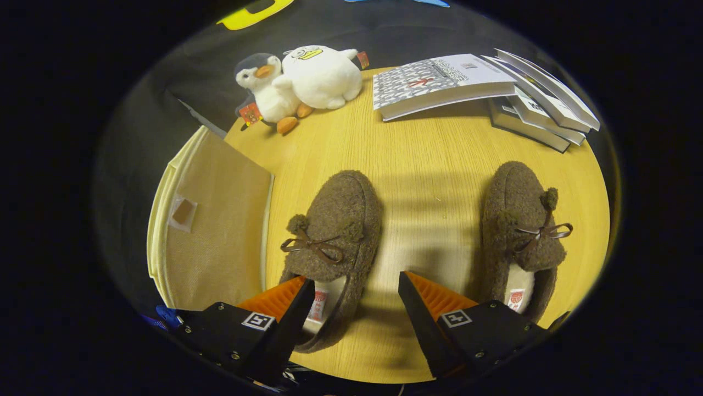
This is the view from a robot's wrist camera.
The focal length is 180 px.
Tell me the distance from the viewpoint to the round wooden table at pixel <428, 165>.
~0.229 meters
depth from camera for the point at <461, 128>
~0.229 meters
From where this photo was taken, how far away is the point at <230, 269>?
~0.195 meters
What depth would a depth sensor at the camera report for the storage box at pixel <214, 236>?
~0.181 meters
